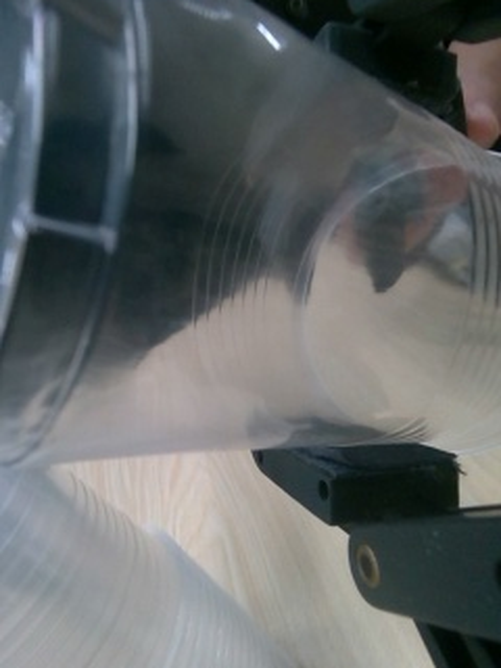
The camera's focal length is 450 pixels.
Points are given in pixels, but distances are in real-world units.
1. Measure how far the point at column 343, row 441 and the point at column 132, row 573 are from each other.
3.1 in
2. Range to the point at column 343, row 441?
3.2 in
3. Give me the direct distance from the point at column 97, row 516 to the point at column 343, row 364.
3.6 in
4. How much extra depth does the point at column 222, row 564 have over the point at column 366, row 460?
6.5 in
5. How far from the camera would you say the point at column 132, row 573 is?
4.8 in
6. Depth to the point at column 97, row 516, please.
4.9 in
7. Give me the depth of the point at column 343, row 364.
2.7 in
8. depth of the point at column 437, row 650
2.3 in
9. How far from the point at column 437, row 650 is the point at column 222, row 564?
8.0 in
